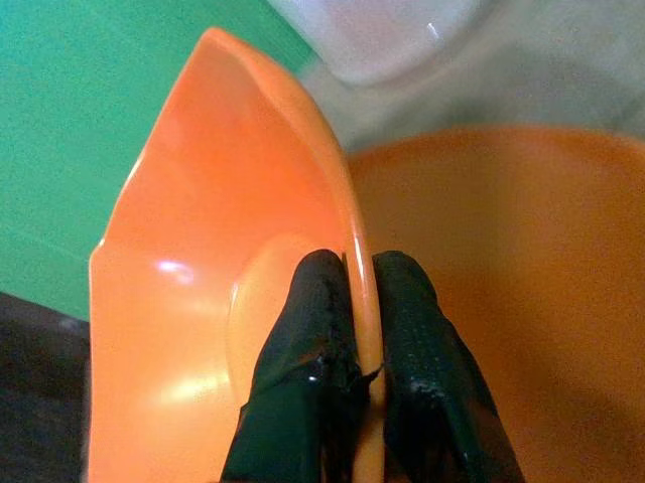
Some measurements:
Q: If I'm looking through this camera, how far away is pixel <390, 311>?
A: 69 millimetres
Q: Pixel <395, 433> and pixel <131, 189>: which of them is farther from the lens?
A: pixel <131, 189>
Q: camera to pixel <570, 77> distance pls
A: 174 millimetres
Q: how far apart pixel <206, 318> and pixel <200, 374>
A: 27 millimetres
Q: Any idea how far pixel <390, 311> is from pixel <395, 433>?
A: 19 millimetres
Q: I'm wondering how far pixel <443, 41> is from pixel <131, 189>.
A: 178 millimetres
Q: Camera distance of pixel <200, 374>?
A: 198 millimetres
